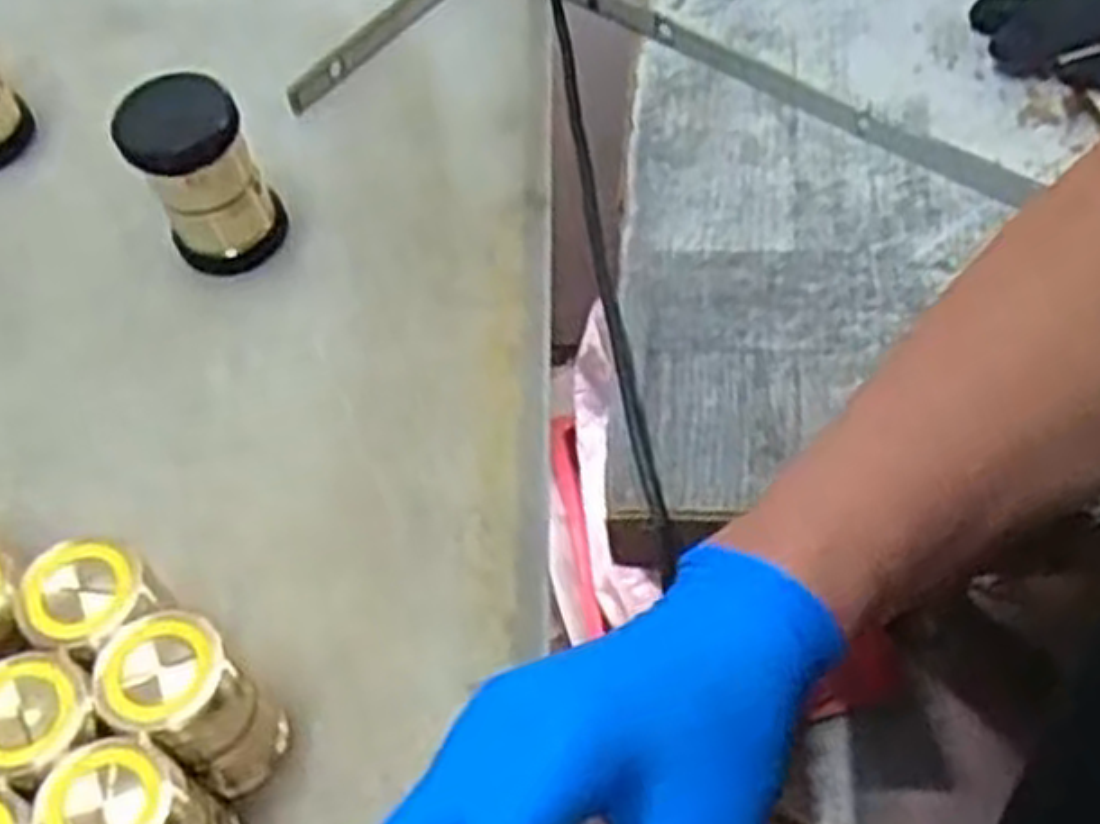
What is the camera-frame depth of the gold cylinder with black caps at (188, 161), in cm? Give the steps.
Opposite edges: (149, 79), (260, 265)
Actual size parallel to the image plane ≈ 8.4 cm
Apparent size = √((260 − 149)² + (265 − 79)²) = 217 px
Focal length ≈ 1340 px
Depth = focal length × actual size ÷ apparent size = 1340 × 8.4 ÷ 217 = 51.9 cm
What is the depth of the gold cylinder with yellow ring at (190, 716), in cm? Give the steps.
Opposite edges: (103, 645), (285, 756)
Actual size parallel to the image plane ≈ 6.6 cm
Apparent size = √((285 − 103)² + (756 − 645)²) = 213 px
Depth = focal length × actual size ÷ apparent size = 1340 × 6.6 ÷ 213 = 41.5 cm
